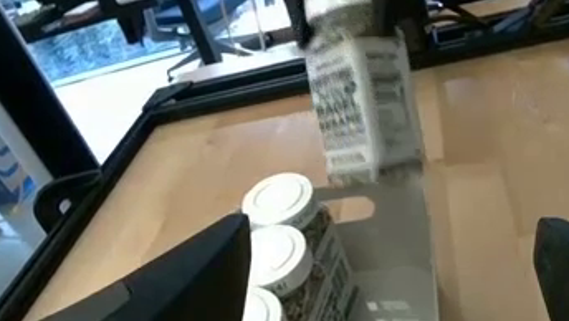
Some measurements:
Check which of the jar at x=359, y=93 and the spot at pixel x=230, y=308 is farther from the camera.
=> the jar at x=359, y=93
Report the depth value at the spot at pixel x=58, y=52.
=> 3561mm
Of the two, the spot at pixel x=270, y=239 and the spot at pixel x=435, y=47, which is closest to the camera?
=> the spot at pixel x=270, y=239
